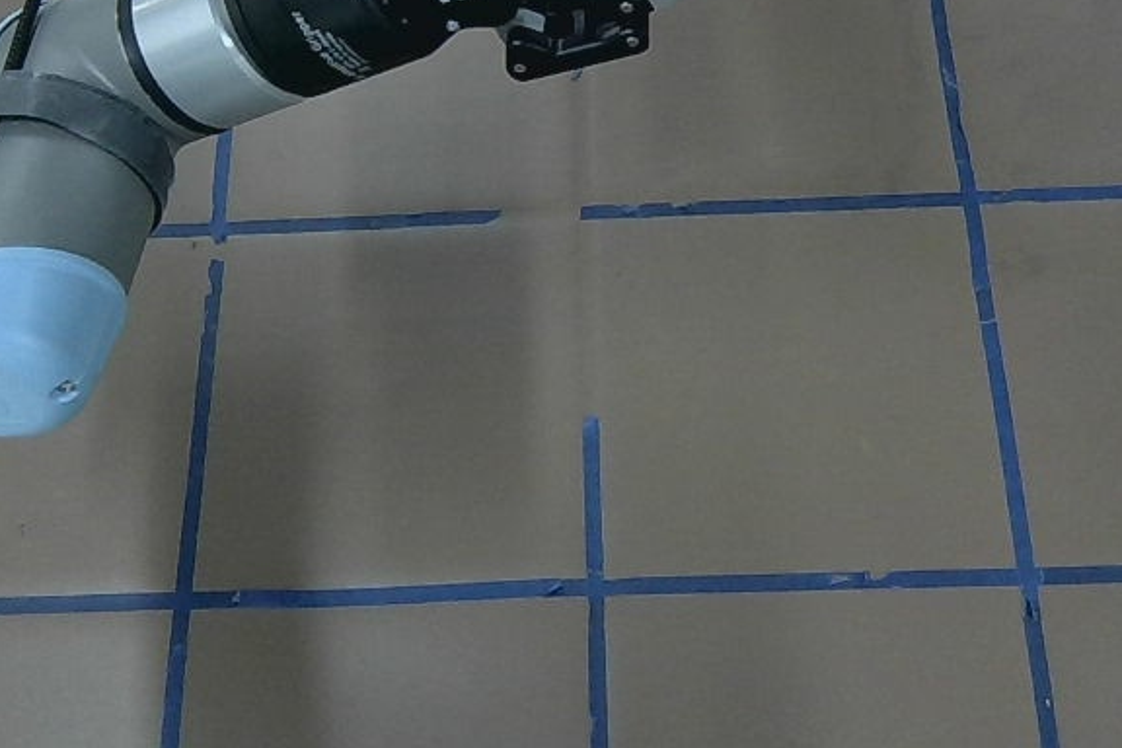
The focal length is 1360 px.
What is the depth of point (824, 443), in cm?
80.9
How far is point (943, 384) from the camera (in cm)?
82.5
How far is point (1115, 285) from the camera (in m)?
0.84
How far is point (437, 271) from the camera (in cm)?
87.3
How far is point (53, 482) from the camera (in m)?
0.83
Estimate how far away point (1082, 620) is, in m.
0.77
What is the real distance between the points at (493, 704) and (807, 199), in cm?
36.6
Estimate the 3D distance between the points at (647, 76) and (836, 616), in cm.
36.9
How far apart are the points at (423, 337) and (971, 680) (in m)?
0.38
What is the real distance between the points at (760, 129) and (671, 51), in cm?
8.7
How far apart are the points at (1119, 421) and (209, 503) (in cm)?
54.6
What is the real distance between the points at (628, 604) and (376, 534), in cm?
15.3
